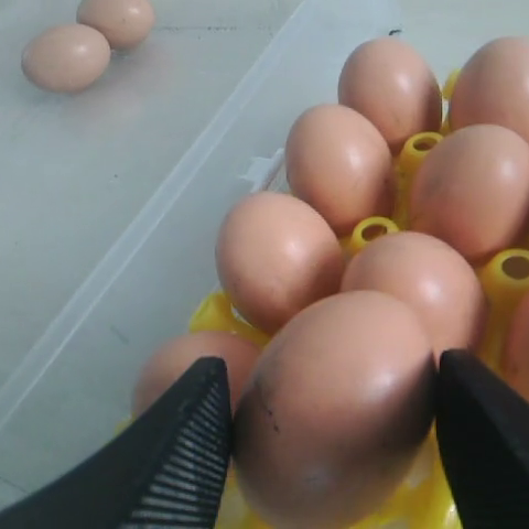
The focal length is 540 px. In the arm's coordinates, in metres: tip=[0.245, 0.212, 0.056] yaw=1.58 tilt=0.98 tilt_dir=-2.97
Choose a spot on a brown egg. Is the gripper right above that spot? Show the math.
Brown egg: pixel (326, 442)
Where the gripper would land: (331, 395)
Gap right in the image ~ 0.002 m
Gap up in the image ~ -0.013 m
Image right, in the arm's axes = (cos(yaw), sin(yaw)) = (cos(1.58), sin(1.58)) = (-0.009, 1.000)
Image up, in the arm's axes = (-sin(yaw), cos(yaw)) = (-1.000, -0.009)
Move = gap right * image right + gap up * image up = 0.002 * (-0.009, 1.000) + (-0.013) * (-1.000, -0.009) = (0.013, 0.002) m
New position = tip + move = (0.245, 0.212) + (0.013, 0.002) = (0.258, 0.214) m
Length of the move = sqrt(0.013**2 + 0.002**2) = 0.013 m
Lined up (within 0.02 m)? 0.013 < 0.02, so yes
